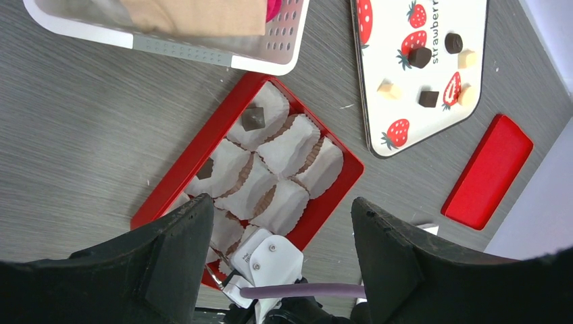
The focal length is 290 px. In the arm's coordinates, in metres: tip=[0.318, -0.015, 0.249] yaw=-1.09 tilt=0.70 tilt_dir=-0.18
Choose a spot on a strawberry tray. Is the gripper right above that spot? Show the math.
Strawberry tray: pixel (418, 36)
Spot straight below the gripper: (194, 121)
Offset right in the picture ≈ 0.344 m
Offset up in the picture ≈ 0.102 m
Picture right, in the arm's axes = (cos(yaw), sin(yaw)) = (cos(-1.09), sin(-1.09)) = (0.462, -0.887)
Picture up, in the arm's axes = (-sin(yaw), cos(yaw)) = (0.887, 0.462)
Move = offset right * picture right + offset up * picture up = 0.344 * (0.462, -0.887) + 0.102 * (0.887, 0.462) = (0.249, -0.258) m
Goal = tip + move = (0.318, -0.015) + (0.249, -0.258) = (0.567, -0.273) m
Length of the move = sqrt(0.249^2 + (-0.258)^2) = 0.359 m
Lined up (within 0.02 m)? 0.359 >= 0.02, so no
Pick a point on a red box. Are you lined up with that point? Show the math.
Red box: pixel (176, 180)
Spot straight below the gripper: (194, 121)
Offset right in the picture ≈ -0.032 m
Offset up in the picture ≈ -0.057 m
Picture right, in the arm's axes = (cos(yaw), sin(yaw)) = (cos(-1.09), sin(-1.09)) = (0.462, -0.887)
Picture up, in the arm's axes = (-sin(yaw), cos(yaw)) = (0.887, 0.462)
Move = offset right * picture right + offset up * picture up = -0.032 * (0.462, -0.887) + (-0.057) * (0.887, 0.462) = (-0.065, 0.002) m
Goal = tip + move = (0.318, -0.015) + (-0.065, 0.002) = (0.253, -0.013) m
Length of the move = sqrt((-0.065)^2 + 0.002^2) = 0.065 m
Lined up (within 0.02 m)? 0.065 >= 0.02, so no
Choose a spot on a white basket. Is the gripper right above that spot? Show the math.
White basket: pixel (259, 60)
Spot straight below the gripper: (194, 121)
Offset right in the picture ≈ 0.051 m
Offset up in the picture ≈ 0.067 m
Picture right, in the arm's axes = (cos(yaw), sin(yaw)) = (cos(-1.09), sin(-1.09)) = (0.462, -0.887)
Picture up, in the arm's axes = (-sin(yaw), cos(yaw)) = (0.887, 0.462)
Move = offset right * picture right + offset up * picture up = 0.051 * (0.462, -0.887) + 0.067 * (0.887, 0.462) = (0.083, -0.014) m
Goal = tip + move = (0.318, -0.015) + (0.083, -0.014) = (0.401, -0.029) m
Length of the move = sqrt(0.083^2 + (-0.014)^2) = 0.084 m
Lined up (within 0.02 m)? 0.084 >= 0.02, so no
